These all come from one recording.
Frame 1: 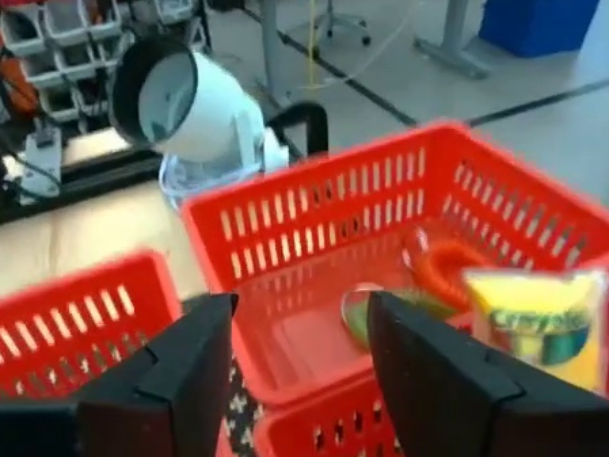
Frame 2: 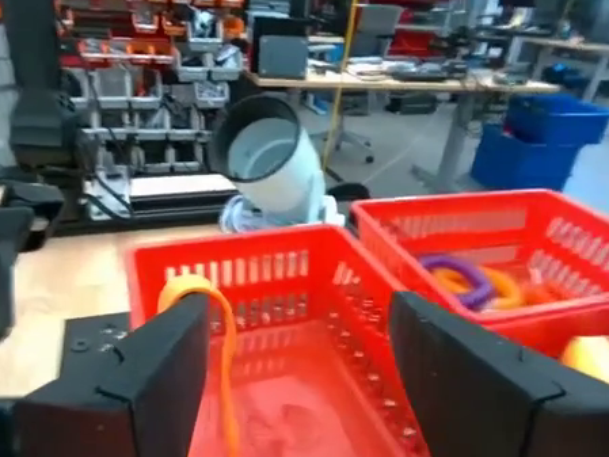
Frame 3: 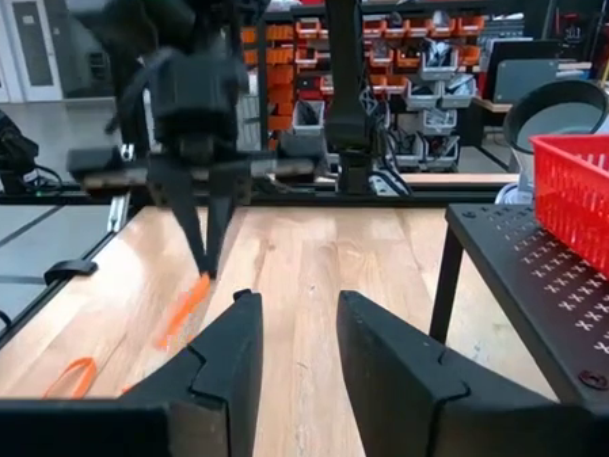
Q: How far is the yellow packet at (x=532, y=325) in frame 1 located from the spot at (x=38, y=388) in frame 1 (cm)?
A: Looks like 19 centimetres.
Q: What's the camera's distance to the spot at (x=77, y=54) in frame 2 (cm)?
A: The camera is 181 centimetres from the spot at (x=77, y=54) in frame 2.
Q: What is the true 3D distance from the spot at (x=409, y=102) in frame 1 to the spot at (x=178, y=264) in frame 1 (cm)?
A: That's roughly 240 centimetres.
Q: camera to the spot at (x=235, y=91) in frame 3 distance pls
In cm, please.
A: Roughly 27 centimetres.
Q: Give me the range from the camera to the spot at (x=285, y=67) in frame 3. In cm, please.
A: I'd say 253 centimetres.
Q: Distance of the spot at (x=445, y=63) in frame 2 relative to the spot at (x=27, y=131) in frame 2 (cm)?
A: About 271 centimetres.
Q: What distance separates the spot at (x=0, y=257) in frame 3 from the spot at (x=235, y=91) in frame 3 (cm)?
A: Straight line: 266 centimetres.
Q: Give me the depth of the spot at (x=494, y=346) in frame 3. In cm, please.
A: I'd estimate 41 centimetres.
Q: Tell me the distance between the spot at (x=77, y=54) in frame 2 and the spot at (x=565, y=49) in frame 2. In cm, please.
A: Looks like 483 centimetres.
